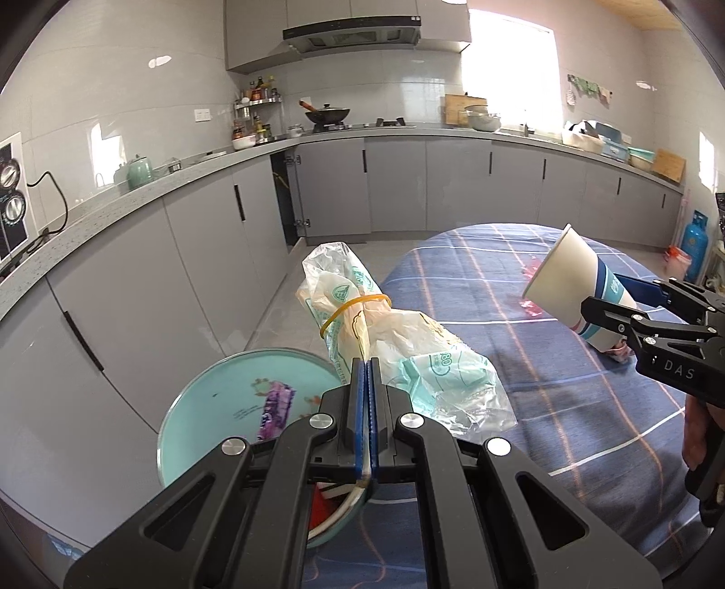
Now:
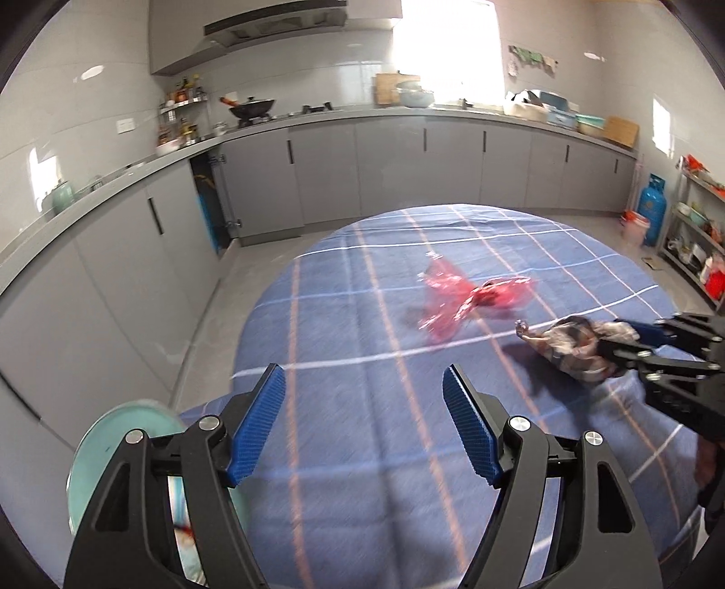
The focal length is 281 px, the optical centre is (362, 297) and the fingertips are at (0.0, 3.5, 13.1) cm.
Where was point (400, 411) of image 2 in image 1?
[515, 356]
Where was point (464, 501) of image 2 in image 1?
[563, 415]
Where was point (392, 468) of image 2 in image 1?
[516, 390]
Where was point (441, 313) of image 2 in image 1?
[532, 299]
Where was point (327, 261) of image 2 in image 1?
[441, 255]
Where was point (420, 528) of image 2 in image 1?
[540, 428]
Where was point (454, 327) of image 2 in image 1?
[541, 310]
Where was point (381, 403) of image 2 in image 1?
[502, 350]
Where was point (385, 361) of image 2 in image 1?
[500, 325]
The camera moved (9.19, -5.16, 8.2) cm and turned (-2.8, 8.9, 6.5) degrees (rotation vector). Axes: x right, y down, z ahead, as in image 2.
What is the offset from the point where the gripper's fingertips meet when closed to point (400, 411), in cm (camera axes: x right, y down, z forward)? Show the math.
Match in image 1: (515, 356)
Lens distortion: large, but it has little effect on this depth
With the camera's turn undone = (515, 356) rotated by (2.8, -8.9, -6.5) degrees = (466, 324)
Disparity in y = 324 - 411 = -87 px
Pixels from centre = 324 - 297 = 27 px
Depth = (focal length * move down - pixels from centre * move ahead) / disparity = (281 * (-5.16) - 27 * 8.2) / (-87) = (-1449.96 - 221.4) / (-87) = -1671.36 / (-87) = 19.2 cm
Right of the camera ≈ 2.7 cm
Down from the camera ≈ 8.3 cm
Offset = (right, down, depth) - fingertips = (2.7, 8.3, 19.2) - (0.0, 3.5, 13.1) = (2.7, 4.8, 6.1) cm
Between the fingers? no
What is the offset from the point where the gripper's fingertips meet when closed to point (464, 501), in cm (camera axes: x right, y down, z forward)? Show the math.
Match in image 1: (563, 415)
Lens distortion: too large to triangulate
Depth ≈ 12.9 cm
Right of the camera ≈ 6.2 cm
Down from the camera ≈ 12.5 cm
Offset = (right, down, depth) - fingertips = (6.2, 12.5, 12.9) - (0.0, 3.5, 13.1) = (6.2, 9.0, -0.2) cm
Between the fingers? no
